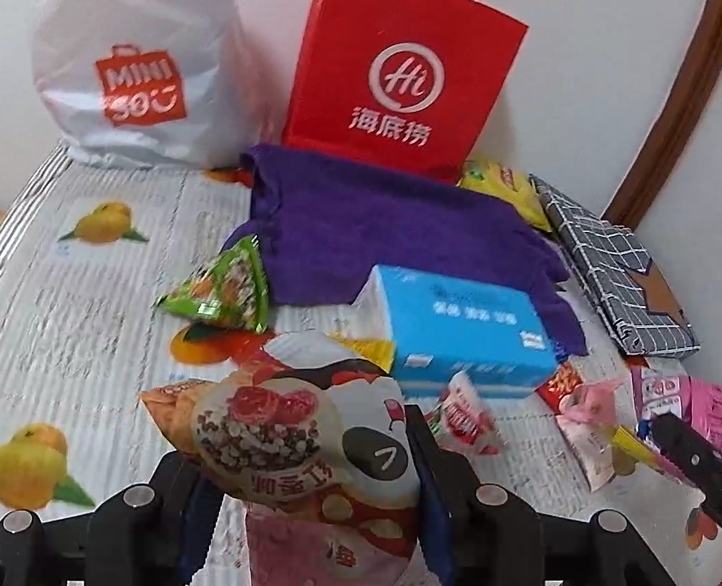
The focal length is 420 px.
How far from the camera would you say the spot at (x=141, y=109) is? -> About 360 mm.
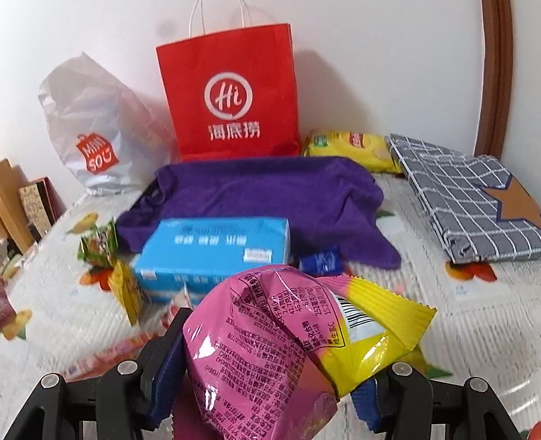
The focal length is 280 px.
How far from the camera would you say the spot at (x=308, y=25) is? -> About 453 mm.
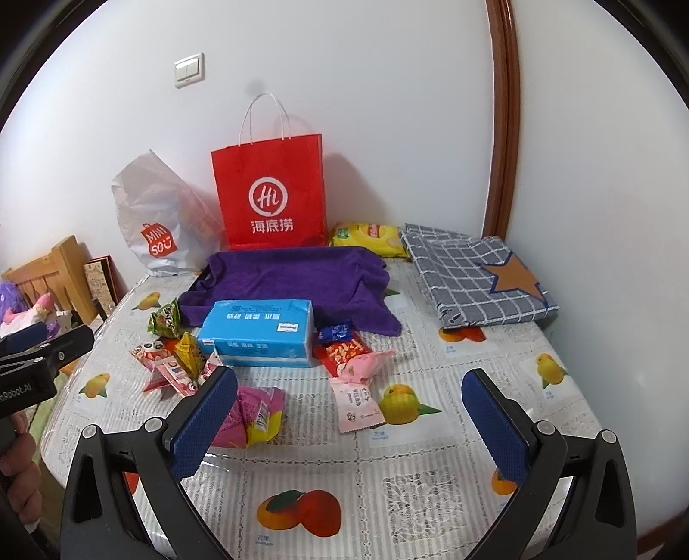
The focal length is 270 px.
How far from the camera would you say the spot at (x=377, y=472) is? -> About 228 mm.
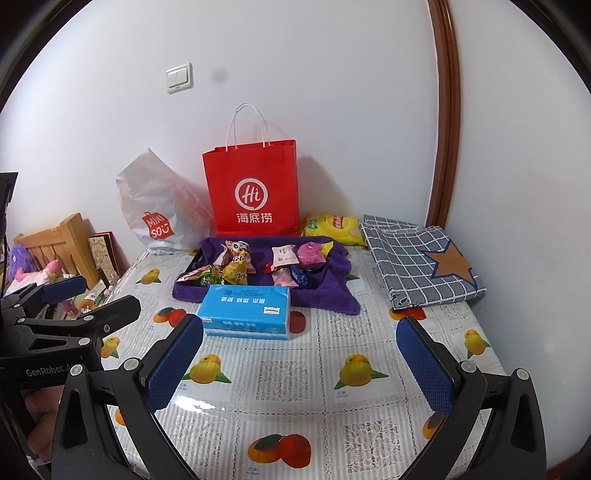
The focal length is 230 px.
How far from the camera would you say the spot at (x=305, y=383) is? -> About 305 mm.
